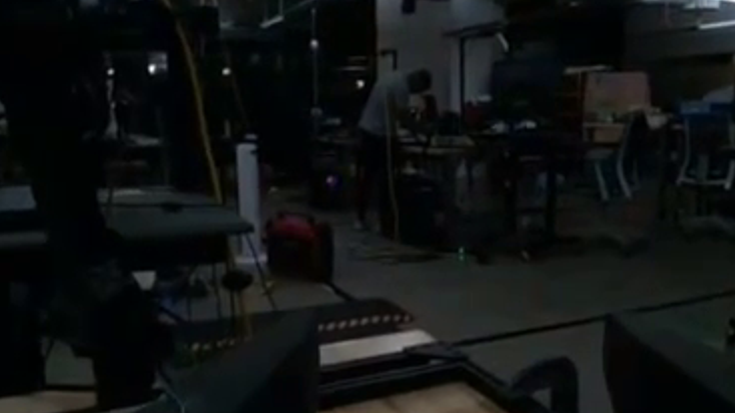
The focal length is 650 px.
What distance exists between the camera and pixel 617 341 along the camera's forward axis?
0.324 ft

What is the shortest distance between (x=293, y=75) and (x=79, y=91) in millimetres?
5271

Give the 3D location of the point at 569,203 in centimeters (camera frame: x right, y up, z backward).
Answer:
(164.1, 2.3, -518.9)

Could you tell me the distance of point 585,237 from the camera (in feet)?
16.464

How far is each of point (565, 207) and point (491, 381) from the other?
470.6cm

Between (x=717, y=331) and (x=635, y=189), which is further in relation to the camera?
(x=635, y=189)

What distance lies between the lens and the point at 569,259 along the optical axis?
187.27 inches

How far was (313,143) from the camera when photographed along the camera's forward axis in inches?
221.24

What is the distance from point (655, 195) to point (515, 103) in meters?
1.441

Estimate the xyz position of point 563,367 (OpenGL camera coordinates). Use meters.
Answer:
(0.214, -0.175, -0.691)

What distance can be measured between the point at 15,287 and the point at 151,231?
189 millimetres

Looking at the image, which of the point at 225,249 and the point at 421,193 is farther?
the point at 421,193

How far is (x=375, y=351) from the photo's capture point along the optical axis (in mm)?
825

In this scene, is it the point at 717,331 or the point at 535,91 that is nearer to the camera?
the point at 717,331

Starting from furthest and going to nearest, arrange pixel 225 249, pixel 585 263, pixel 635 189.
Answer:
1. pixel 635 189
2. pixel 585 263
3. pixel 225 249

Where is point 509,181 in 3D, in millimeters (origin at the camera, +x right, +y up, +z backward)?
(1091, 189, -4929)

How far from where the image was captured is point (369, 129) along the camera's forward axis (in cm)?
535.5

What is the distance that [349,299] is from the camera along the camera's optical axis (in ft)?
12.859

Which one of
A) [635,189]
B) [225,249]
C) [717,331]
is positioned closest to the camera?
[225,249]

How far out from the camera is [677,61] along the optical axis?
5462 millimetres

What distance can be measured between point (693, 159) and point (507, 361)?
305.1 centimetres

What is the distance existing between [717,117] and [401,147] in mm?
2436

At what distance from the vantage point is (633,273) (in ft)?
14.255
